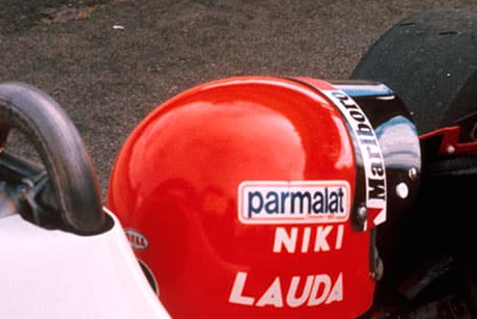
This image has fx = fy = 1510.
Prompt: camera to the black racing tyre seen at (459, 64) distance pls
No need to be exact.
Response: 2.1 metres

